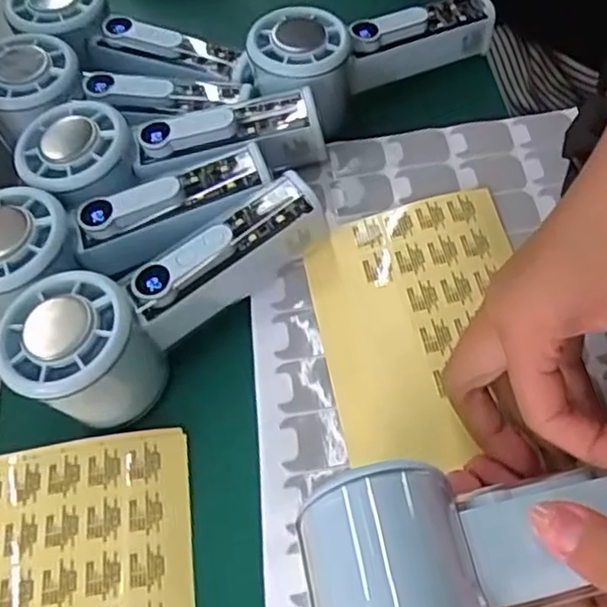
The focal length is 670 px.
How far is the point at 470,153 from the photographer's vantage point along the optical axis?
36.7 cm

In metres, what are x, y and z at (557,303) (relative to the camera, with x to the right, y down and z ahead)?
(0.084, 0.000, 0.215)

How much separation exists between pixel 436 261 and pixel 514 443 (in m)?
0.101

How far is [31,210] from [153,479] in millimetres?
140

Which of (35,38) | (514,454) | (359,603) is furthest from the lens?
(35,38)

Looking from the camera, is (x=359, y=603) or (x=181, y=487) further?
(x=181, y=487)

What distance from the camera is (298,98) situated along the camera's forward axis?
35.5cm

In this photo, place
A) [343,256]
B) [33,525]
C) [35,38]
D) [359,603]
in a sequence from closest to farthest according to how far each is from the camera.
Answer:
[359,603], [33,525], [343,256], [35,38]

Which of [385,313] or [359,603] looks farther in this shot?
[385,313]

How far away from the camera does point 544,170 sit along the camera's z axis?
355mm

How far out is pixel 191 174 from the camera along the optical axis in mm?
342

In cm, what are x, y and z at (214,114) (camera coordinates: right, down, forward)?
(-4.6, -9.9, 35.1)

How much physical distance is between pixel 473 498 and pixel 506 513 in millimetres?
14

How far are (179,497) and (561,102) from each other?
547 mm

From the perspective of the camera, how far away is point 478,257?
0.328 meters

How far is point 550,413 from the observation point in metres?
0.235

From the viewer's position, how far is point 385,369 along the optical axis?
312 mm

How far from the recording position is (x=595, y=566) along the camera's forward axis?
0.689 feet

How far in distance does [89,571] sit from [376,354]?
0.150 metres

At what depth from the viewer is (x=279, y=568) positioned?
27.8cm

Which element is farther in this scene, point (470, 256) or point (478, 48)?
point (478, 48)

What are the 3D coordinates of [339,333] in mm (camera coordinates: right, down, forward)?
(18, 14, 322)

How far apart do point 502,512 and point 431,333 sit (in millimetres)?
100
